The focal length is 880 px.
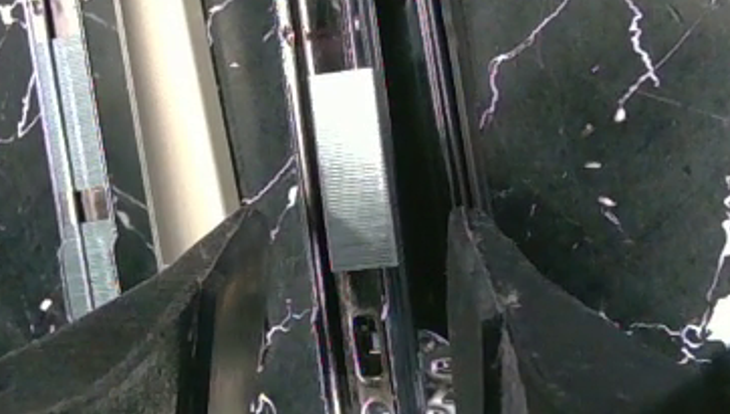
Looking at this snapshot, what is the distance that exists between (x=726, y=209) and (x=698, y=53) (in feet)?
0.100

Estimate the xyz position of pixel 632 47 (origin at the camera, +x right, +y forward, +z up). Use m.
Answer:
(0.053, 0.168, 0.031)

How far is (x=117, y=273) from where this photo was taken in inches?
7.51

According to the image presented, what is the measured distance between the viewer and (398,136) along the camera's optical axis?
0.170 meters

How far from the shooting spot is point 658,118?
0.169 m

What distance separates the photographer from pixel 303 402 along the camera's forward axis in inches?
8.43

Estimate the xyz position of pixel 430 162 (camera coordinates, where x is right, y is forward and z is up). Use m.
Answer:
(0.013, 0.176, 0.009)

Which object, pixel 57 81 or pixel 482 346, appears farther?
pixel 57 81

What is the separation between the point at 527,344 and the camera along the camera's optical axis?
3.39 inches

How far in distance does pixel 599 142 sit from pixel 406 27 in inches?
1.78

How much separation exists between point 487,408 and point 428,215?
7.8 cm

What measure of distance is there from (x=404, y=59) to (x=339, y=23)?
0.058ft

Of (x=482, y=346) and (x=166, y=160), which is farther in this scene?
(x=166, y=160)

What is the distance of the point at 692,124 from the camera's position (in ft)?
0.546

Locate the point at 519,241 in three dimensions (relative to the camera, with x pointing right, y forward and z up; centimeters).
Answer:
(3.3, 18.5, -0.7)

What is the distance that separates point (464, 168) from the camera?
180 millimetres

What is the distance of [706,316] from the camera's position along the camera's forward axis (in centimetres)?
17.2

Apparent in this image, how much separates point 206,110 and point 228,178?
0.68 inches

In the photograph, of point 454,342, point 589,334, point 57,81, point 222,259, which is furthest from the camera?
point 57,81

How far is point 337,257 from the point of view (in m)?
0.165

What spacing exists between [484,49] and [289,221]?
6.2 centimetres

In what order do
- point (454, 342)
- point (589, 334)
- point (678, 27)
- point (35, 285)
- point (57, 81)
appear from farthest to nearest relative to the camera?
point (35, 285)
point (57, 81)
point (678, 27)
point (454, 342)
point (589, 334)

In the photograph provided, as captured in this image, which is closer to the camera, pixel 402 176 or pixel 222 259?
pixel 222 259
